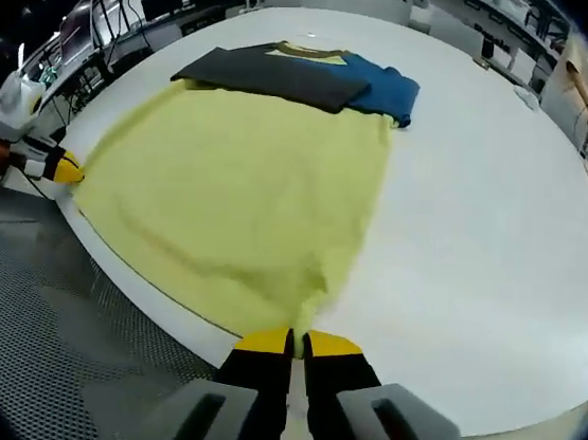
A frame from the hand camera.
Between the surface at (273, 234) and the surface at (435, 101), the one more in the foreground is the surface at (273, 234).
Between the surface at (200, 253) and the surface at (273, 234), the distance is 2.0 inches.
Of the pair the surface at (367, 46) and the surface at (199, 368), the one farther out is the surface at (367, 46).
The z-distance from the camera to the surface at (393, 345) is 4.5 inches.
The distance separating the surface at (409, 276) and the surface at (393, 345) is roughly 1.9 inches.
